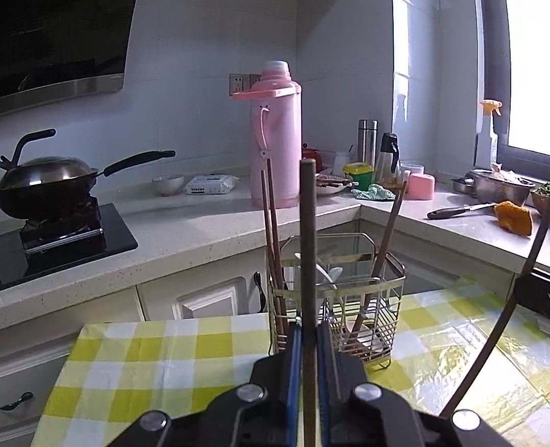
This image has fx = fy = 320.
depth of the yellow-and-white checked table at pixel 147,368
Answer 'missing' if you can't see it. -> 39.1 cm.
